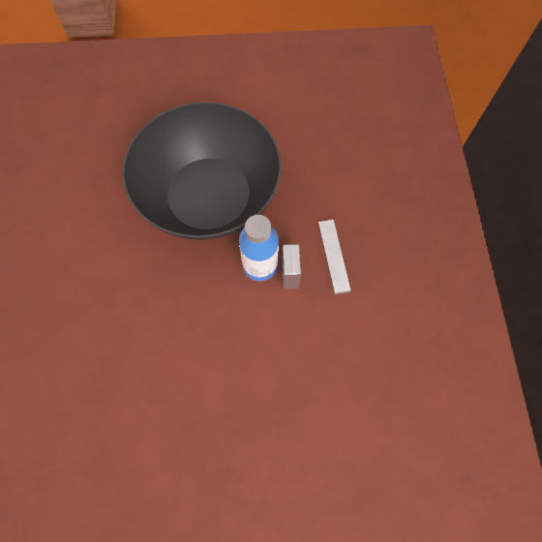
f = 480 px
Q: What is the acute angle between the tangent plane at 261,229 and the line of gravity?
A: 89 deg
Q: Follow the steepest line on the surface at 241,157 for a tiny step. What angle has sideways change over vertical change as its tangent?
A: 41 deg
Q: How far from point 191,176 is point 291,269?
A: 0.225 m
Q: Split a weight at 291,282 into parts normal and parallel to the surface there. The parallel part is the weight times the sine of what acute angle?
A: 90 deg
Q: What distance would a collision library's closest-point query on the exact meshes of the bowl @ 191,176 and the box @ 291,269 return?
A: 0.048 m
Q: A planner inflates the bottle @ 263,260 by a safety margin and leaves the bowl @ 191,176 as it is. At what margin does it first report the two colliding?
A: 0.006 m
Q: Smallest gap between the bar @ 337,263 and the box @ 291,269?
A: 0.040 m
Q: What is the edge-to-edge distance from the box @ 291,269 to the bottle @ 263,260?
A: 0.006 m
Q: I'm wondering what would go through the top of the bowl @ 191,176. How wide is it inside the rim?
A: 0.202 m
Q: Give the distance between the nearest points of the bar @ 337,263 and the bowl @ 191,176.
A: 0.080 m
